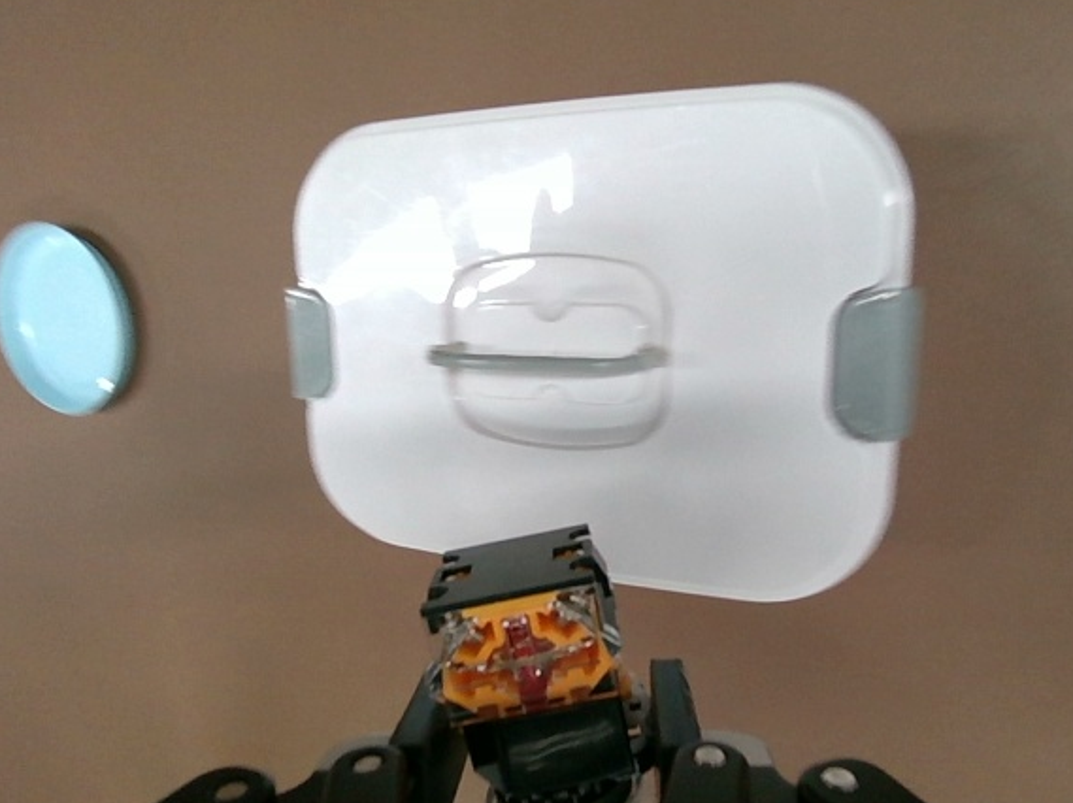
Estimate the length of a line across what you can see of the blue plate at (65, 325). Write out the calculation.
Real size ≈ 18.3 cm
Opposite edges: (66, 230), (66, 411)
Size in the image = 411 - 230 = 181 px
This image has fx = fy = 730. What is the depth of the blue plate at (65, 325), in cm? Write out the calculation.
Depth = focal length · real size / size in the image = 730 · 18.3 / 181 = 73.8 cm
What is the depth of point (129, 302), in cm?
70.2
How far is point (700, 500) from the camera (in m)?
0.357
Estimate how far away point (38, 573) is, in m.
0.843
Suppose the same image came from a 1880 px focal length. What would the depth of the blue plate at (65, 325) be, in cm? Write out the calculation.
Depth = focal length · real size / size in the image = 1880 · 18.3 / 181 = 190.1 cm
